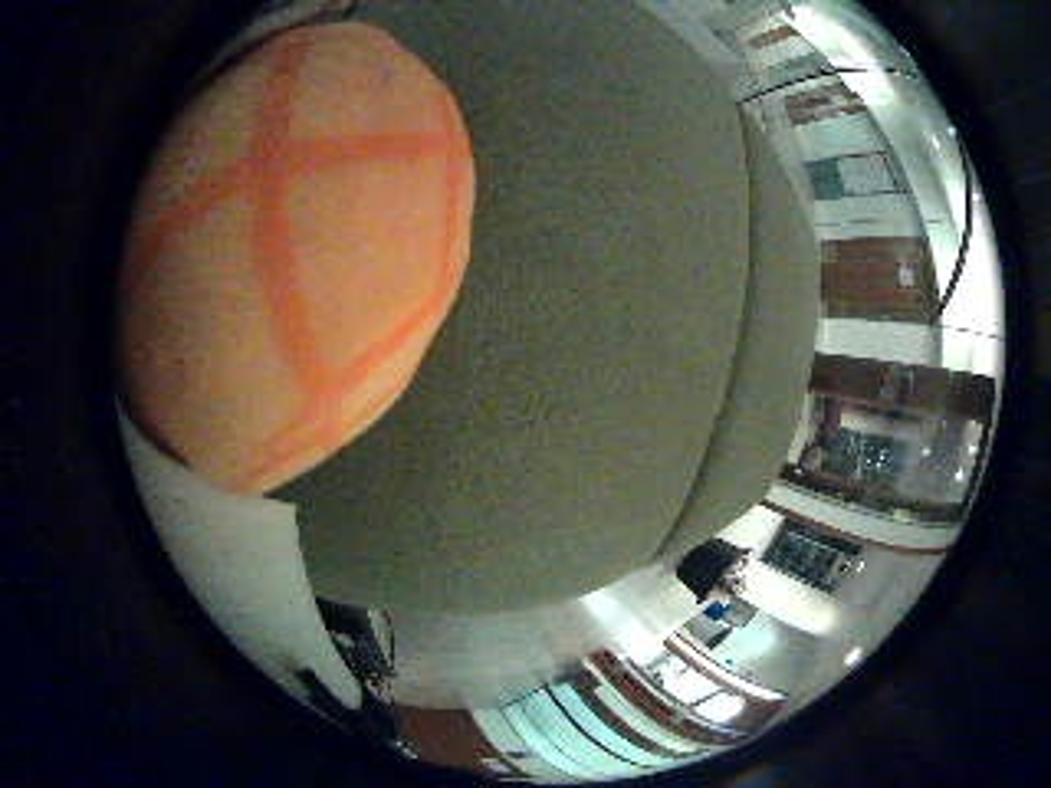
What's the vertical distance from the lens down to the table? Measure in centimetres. The lens's height over the table is 10.8 cm.
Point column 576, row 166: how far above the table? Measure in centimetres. Relative to the table, the height of point column 576, row 166 is 0.0 cm.
